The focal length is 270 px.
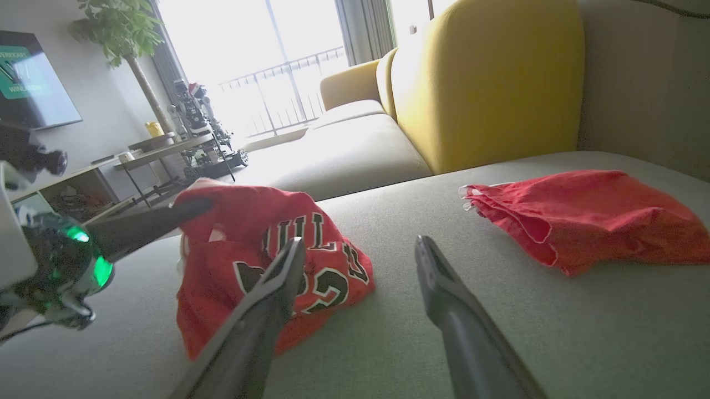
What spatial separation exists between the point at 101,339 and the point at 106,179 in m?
2.325

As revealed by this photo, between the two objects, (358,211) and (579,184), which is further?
(358,211)

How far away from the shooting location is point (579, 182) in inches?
10.97

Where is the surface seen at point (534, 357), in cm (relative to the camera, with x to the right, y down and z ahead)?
(12.5, 11.2, 18.8)

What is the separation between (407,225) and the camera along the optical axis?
1.207 feet

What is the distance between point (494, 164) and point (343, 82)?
220.5 cm

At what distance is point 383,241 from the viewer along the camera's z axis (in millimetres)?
346

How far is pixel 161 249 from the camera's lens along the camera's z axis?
20.74 inches

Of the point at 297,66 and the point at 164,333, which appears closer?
the point at 164,333

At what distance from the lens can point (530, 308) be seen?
0.718 ft

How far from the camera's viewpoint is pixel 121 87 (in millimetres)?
2570

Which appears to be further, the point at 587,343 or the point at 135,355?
the point at 135,355

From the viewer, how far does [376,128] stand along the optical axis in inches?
44.17

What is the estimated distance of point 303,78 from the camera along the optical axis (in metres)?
3.238

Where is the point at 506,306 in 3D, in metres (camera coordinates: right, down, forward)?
(0.125, 0.090, 0.227)

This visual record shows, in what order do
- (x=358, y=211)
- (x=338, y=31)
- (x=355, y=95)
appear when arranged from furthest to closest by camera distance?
(x=338, y=31), (x=355, y=95), (x=358, y=211)

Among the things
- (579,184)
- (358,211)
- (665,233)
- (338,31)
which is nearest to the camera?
(665,233)

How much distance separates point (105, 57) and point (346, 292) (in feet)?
11.460

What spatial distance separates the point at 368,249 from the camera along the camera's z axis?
34.1 centimetres

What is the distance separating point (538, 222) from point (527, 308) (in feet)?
0.243

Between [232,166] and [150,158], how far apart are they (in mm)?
745

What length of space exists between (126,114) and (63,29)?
78.6cm

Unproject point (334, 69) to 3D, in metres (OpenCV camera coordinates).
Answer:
(-0.247, -1.495, 3.208)
